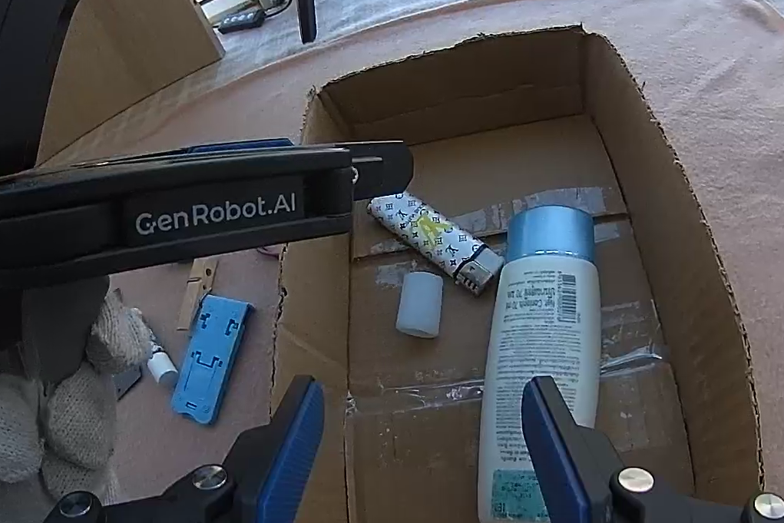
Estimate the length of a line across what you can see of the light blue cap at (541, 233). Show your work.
True size: about 4.0 cm
Edge pixels: (507, 233), (593, 233)
Size in pixels = 593 - 507 = 86 px
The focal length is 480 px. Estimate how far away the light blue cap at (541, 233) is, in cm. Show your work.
Distance from the camera = focal length * true size / size in pixels = 480 * 4.0 / 86 = 22.3 cm
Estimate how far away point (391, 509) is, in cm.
19.2
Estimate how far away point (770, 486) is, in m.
0.152
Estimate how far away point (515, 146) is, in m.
0.272
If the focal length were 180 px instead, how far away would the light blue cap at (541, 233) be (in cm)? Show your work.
Distance from the camera = focal length * true size / size in pixels = 180 * 4.0 / 86 = 8.4 cm
